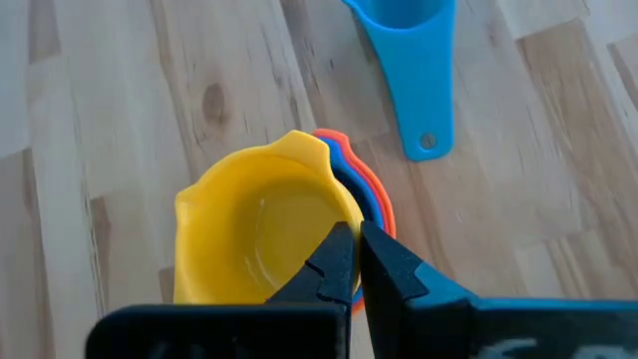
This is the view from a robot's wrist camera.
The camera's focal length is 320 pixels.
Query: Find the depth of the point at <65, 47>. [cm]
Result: The camera is 26.0 centimeters from the point at <65, 47>.
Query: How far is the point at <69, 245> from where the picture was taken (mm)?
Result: Estimated at 235 millimeters.
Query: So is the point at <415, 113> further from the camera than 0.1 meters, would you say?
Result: Yes
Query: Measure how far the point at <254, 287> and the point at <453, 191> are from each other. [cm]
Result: I get 12.6 centimeters.
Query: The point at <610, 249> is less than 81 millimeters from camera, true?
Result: No
